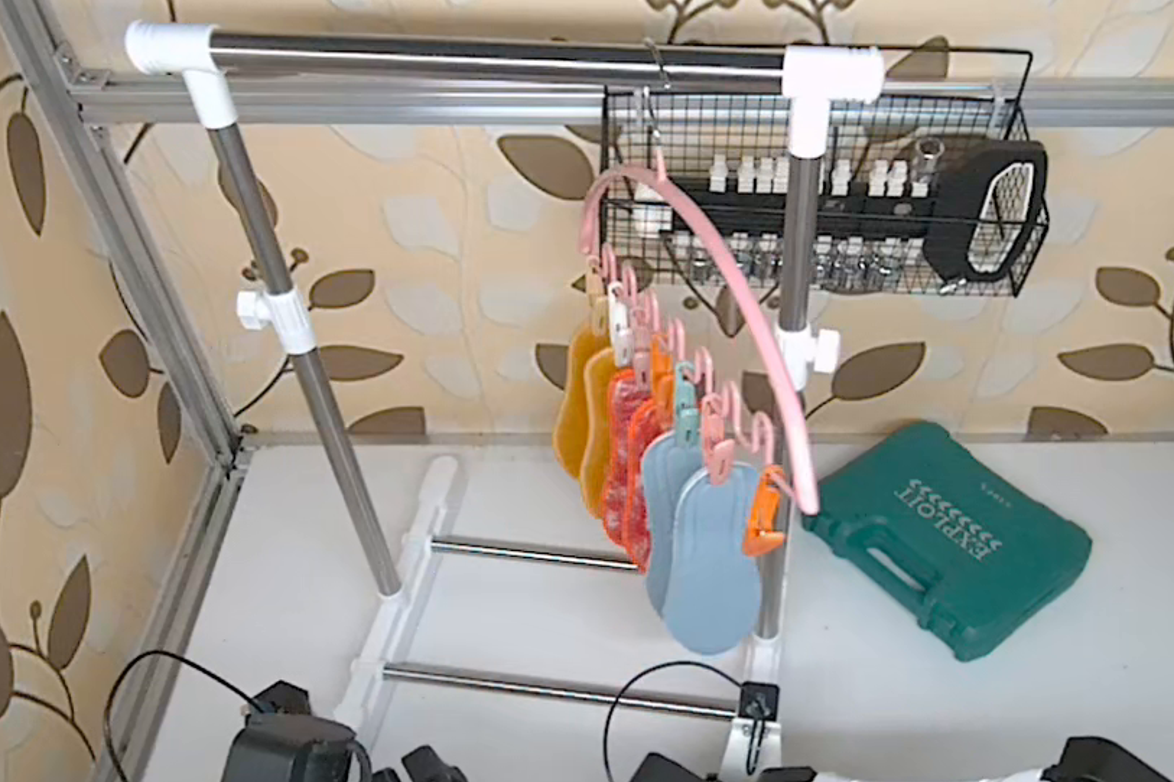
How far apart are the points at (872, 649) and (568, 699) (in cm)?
31.0
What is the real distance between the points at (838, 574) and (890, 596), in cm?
6.0
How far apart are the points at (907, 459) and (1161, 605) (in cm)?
29.7
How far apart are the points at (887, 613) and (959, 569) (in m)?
0.084
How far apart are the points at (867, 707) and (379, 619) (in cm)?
48.1
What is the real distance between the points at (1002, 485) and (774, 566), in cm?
35.0
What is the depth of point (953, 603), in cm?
103.0
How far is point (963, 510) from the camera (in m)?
1.094
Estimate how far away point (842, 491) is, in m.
1.122
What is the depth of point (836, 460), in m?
1.185
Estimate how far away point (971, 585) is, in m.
1.047
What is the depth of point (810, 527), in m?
1.124
